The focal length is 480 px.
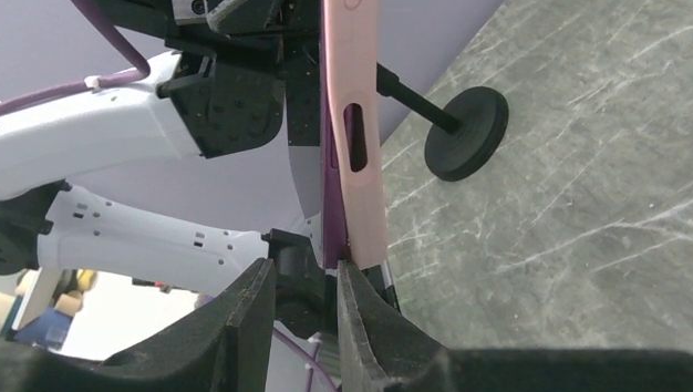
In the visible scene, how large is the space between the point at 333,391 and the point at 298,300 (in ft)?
0.46

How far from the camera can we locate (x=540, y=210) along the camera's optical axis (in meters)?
0.41

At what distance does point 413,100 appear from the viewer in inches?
19.60

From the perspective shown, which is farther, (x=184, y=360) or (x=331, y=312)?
(x=331, y=312)

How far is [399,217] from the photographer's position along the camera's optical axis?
58.1 centimetres

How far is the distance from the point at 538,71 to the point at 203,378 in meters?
0.49

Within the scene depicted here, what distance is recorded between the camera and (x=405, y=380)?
41 millimetres

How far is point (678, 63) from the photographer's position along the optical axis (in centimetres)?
36.4

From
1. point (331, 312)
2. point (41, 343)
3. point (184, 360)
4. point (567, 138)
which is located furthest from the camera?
point (41, 343)

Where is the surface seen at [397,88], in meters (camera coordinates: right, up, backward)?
(0.051, 0.108, -0.486)

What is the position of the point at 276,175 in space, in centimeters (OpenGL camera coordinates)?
(-11.3, 3.2, -76.0)

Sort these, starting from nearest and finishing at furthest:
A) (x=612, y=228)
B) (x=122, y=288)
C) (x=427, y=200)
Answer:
(x=612, y=228)
(x=427, y=200)
(x=122, y=288)

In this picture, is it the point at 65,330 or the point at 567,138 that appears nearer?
the point at 567,138

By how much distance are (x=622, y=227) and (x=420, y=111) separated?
228 millimetres

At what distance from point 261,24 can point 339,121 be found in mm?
79

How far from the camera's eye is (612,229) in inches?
13.80

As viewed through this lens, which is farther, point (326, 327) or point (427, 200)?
point (427, 200)

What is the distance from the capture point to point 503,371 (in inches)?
1.30

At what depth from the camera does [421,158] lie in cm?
59.8

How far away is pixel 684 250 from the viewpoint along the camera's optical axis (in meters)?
0.30

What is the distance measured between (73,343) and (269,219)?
91.00 inches

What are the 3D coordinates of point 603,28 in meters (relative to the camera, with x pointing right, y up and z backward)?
(0.228, 0.149, -0.439)

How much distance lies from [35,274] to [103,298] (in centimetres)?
219.3
